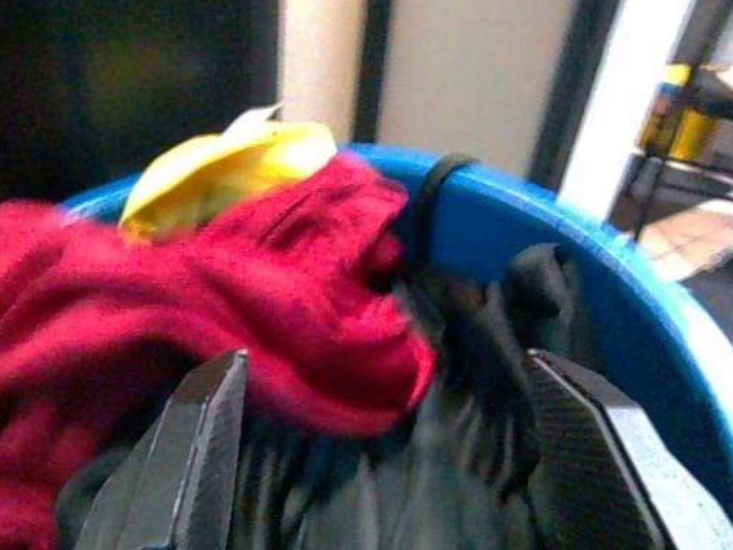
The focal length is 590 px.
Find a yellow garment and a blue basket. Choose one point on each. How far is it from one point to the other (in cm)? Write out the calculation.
Yellow garment: at (208, 172), depth ≈ 25.1 cm
Blue basket: at (668, 356), depth ≈ 20.2 cm
Offset in the image plane ≈ 18.4 cm
Depth offset = 25.1 - 20.2 = 4.9 cm
Distance = sqrt(offset in the image plane^2 + depth offset^2) = sqrt(18.4^2 + 4.9^2) = 19.0 cm
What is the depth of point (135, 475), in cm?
7.6
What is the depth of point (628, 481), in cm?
7.5
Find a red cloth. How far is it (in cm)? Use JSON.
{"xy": [93, 320], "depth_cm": 17.2}
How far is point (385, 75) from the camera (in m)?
0.864
